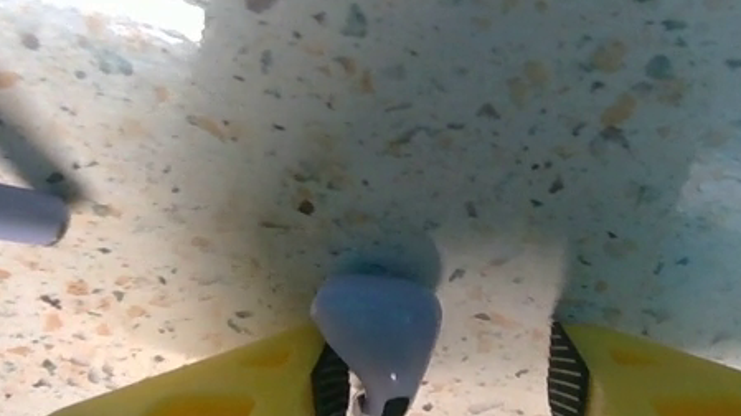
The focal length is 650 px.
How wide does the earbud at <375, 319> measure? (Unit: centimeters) About 1.4 centimeters
